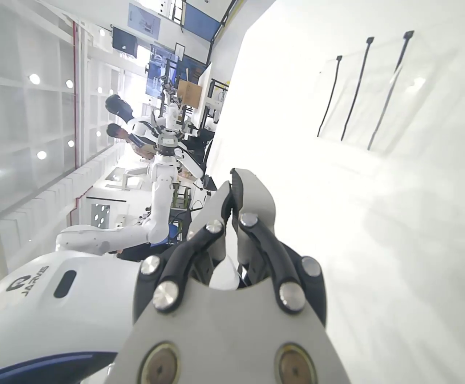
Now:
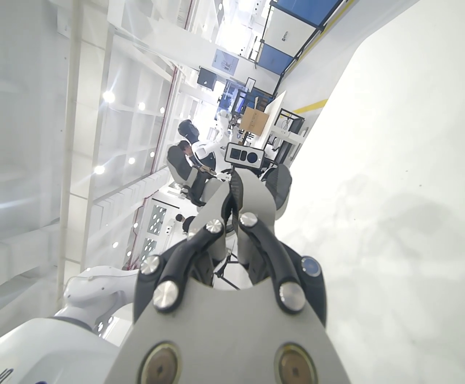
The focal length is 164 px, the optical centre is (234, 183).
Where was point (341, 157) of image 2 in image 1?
[236, 113]
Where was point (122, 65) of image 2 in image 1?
out of view
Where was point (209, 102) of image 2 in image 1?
[134, 72]
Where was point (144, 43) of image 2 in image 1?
out of view
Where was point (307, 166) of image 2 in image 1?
[223, 123]
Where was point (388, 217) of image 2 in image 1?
[247, 136]
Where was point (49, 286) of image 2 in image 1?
out of view
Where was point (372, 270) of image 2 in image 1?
[243, 161]
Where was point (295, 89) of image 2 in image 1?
[225, 58]
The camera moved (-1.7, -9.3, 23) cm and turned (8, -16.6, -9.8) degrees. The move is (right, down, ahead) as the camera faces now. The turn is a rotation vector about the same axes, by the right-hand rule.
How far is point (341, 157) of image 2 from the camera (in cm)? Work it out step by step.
In image 1: (236, 113)
Lens distortion: small
With the camera's turn undone = (236, 113) rotated by (-8, 16.6, 9.8) degrees = (294, 141)
Shift in x = 294 - 341 = -47 px
Pixels from centre = 294 - 234 = 60 px
Depth = (focal length * move right - pixels from centre * move ahead) / shift = (164 * (-1.7) - 60 * 23) / (-47) = (-278.8 - 1380) / (-47) = -1658.8 / (-47) = 35.3 cm
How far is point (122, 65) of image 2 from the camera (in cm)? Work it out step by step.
In image 1: out of view, so can't triangulate
Estimated depth: about 351.0 cm
